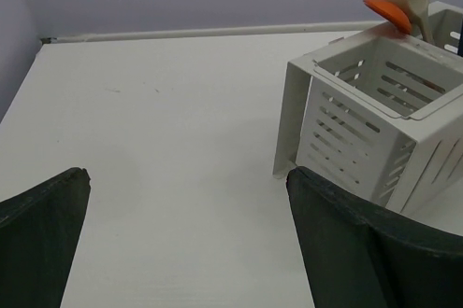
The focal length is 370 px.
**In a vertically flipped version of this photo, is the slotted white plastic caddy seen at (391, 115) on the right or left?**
Right.

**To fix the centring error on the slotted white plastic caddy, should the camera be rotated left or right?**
Right.

